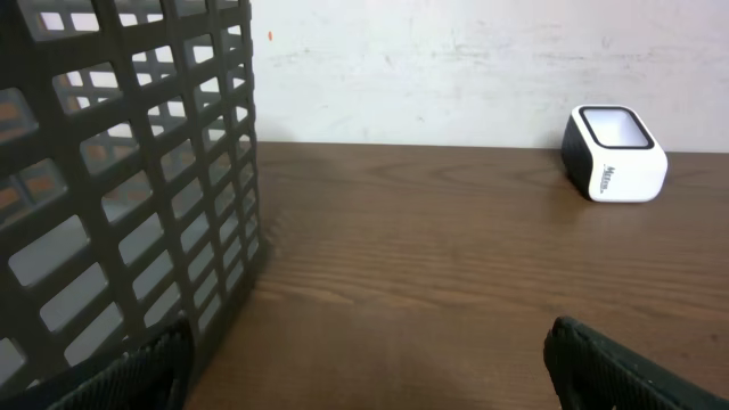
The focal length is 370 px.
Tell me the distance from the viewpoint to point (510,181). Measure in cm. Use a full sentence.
Point (510,181) appears at a camera distance of 50.3 centimetres.
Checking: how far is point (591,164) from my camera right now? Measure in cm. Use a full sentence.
Point (591,164) sits 42.9 centimetres from the camera.
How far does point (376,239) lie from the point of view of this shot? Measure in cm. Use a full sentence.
From the viewpoint of this photo, point (376,239) is 40.1 centimetres away.
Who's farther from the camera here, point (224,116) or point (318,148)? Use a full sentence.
Comparing point (318,148) and point (224,116), the more distant object is point (318,148).
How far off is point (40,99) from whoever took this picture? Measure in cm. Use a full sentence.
The z-distance from the camera to point (40,99) is 11.4 centimetres.
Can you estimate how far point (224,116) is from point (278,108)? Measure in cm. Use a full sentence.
The estimated distance from point (224,116) to point (278,108) is 34.9 centimetres.
